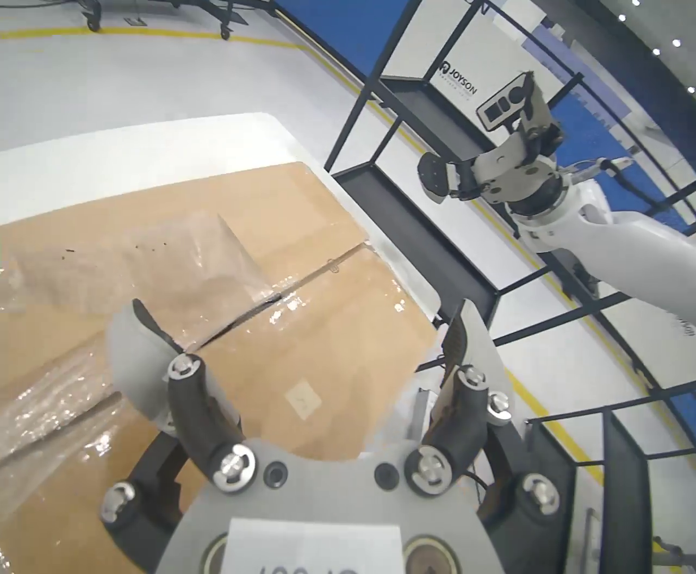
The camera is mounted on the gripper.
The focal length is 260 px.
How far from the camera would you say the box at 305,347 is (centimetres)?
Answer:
about 18.4 cm
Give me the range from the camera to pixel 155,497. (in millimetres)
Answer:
about 68 mm
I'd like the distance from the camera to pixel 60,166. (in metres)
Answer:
about 0.311 m
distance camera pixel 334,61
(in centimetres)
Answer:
about 276.1 cm
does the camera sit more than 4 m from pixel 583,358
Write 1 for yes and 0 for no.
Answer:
0
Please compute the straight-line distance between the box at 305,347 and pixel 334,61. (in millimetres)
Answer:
about 3652 mm
